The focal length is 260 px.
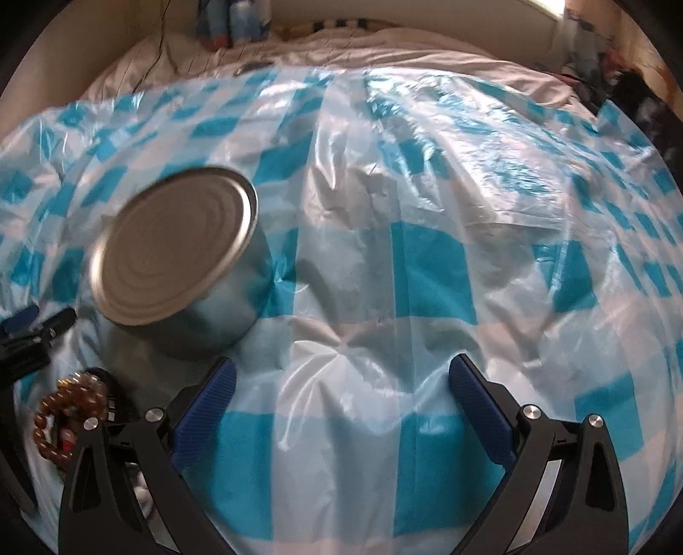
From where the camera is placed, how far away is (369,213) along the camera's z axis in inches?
6.11

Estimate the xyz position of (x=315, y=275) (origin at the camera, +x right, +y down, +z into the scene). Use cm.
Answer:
(-1.4, -0.6, 13.6)

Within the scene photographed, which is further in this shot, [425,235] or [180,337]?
[425,235]

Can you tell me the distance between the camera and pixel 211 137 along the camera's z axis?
24.1 centimetres

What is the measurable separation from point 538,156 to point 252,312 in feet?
1.082

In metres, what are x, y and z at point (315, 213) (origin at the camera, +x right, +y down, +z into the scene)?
(-0.017, -0.045, 0.158)

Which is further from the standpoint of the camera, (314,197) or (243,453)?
(314,197)

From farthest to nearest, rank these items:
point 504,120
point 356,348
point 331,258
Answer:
point 504,120 > point 331,258 > point 356,348

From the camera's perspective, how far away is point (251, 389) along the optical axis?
0.110 meters

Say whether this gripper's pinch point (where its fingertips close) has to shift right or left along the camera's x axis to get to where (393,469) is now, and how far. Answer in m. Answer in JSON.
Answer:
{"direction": "right", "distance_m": 0.018}

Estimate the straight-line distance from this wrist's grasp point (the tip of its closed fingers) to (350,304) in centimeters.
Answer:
2.8

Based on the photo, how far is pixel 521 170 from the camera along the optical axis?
193 mm

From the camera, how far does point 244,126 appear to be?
0.253 metres

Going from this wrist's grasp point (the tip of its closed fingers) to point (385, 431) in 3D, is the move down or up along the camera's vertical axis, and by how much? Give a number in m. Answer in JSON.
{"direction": "down", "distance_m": 0.018}

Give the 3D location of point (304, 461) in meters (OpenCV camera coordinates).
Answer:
(-0.015, 0.067, 0.084)

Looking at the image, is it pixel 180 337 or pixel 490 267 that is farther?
pixel 490 267

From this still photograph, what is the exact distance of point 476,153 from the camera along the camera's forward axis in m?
0.205

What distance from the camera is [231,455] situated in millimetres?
86

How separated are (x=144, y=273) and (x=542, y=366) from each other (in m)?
0.209

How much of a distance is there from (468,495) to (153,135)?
47.2 centimetres

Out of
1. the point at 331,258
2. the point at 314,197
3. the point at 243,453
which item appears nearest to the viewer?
the point at 243,453

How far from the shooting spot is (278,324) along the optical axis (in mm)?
126

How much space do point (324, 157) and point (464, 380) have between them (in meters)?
0.177

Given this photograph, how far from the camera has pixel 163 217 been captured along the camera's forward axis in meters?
0.111

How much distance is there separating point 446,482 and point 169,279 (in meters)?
0.141

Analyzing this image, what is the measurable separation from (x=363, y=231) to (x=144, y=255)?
0.390ft

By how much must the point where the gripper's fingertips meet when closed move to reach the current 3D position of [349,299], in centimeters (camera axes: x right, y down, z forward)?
(0.2, -3.0, 0.2)
